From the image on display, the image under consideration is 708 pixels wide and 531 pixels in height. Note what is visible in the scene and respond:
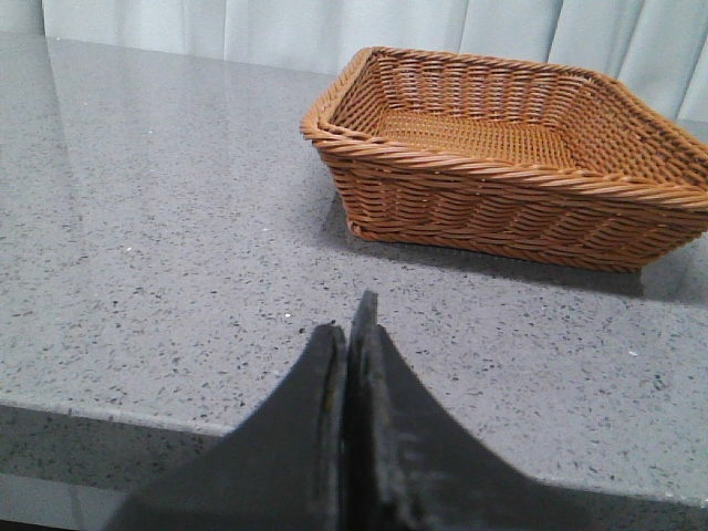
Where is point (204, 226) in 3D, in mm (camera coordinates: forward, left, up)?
(317, 88, 9)

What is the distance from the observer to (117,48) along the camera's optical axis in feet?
2.49

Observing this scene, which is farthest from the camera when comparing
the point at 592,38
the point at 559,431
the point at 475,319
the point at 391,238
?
the point at 592,38

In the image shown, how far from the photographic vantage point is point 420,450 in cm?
6.9

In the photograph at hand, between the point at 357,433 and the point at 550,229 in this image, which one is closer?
the point at 357,433

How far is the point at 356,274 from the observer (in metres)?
0.29

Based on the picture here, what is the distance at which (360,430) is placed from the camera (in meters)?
0.09

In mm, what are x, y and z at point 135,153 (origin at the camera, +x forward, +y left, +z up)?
(409, 165, 66)

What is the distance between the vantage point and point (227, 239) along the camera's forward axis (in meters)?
0.31

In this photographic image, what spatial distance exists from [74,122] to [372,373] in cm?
45.0

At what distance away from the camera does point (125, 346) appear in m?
0.22

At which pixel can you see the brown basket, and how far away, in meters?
(509, 198), 0.273 meters

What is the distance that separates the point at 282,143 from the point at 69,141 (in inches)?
6.42

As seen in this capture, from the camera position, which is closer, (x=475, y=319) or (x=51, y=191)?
(x=475, y=319)

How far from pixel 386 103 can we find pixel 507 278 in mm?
302

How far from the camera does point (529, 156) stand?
467mm

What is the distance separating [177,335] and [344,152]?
0.378 feet

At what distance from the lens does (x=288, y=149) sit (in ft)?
1.49
